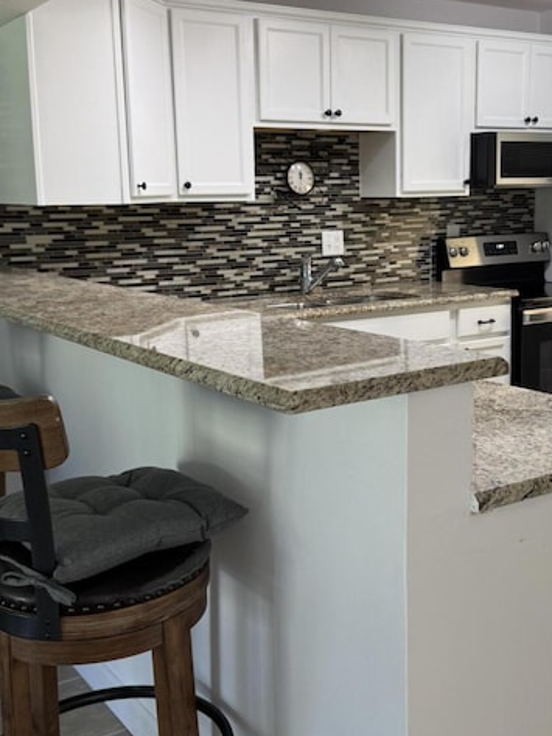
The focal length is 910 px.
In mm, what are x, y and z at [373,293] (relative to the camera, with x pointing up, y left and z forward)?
(369, -485, 4469)

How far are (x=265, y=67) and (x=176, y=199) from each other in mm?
734

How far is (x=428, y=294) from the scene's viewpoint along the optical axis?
14.4ft

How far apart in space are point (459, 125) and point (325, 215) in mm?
814

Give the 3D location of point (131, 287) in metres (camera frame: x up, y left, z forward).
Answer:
(0.36, 0.63, 4.06)

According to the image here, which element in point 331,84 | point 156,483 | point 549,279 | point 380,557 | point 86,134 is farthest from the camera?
point 549,279

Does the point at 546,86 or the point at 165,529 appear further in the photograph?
the point at 546,86

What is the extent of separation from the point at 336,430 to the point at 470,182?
337 centimetres

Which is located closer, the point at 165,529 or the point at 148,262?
the point at 165,529

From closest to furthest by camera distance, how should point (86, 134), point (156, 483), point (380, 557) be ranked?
point (380, 557), point (156, 483), point (86, 134)

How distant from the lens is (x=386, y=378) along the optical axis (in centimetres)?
128

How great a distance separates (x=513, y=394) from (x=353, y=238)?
2.65 metres

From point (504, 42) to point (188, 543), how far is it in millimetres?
3752

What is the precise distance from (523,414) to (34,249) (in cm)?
248

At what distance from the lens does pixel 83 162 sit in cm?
328

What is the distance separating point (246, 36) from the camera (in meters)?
3.83

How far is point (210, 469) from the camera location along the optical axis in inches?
79.2

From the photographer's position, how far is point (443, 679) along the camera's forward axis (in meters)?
1.49

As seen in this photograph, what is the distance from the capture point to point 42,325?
198cm

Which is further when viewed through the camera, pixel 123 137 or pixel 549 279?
pixel 549 279

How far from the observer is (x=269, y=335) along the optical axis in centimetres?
173

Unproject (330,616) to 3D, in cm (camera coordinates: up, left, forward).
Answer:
(-44, -10, 163)

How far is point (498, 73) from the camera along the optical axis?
15.0 feet
